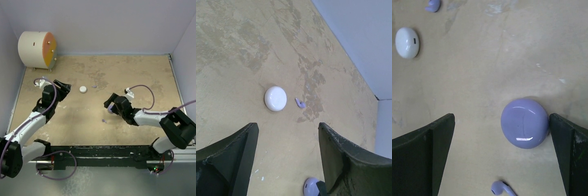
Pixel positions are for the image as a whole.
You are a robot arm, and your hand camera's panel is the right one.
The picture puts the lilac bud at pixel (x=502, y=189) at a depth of 7.5 in.
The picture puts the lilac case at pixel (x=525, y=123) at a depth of 5.7 in.
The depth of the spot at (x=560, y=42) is 5.4 in.
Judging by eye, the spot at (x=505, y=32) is 6.7 in from the camera.
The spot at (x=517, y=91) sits 6.7 in from the camera.
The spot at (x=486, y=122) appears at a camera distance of 8.0 in.
